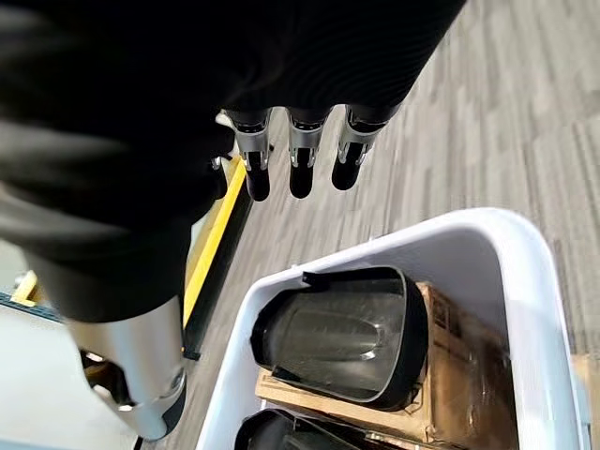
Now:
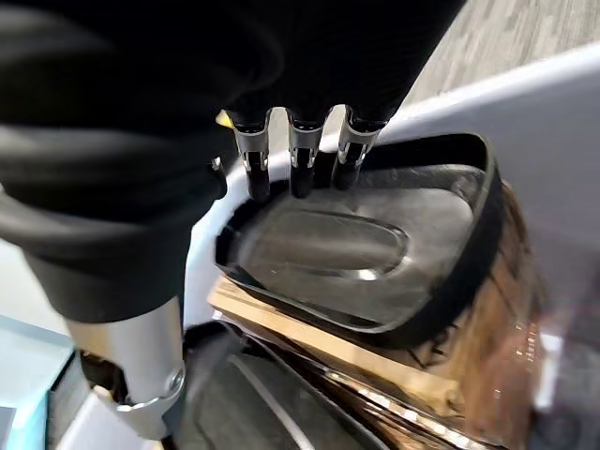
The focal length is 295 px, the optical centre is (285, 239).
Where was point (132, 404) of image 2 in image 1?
on the gripper
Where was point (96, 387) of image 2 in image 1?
on the gripper
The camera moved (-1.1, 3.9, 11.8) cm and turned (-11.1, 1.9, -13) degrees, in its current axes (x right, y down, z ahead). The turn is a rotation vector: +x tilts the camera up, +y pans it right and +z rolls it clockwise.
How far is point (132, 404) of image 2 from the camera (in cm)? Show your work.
In image 1: it moves with the camera, so can't triangulate
Estimated depth: about 8.3 cm
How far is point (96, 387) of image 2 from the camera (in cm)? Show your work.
In image 1: it moves with the camera, so can't triangulate
Estimated depth: about 8.1 cm
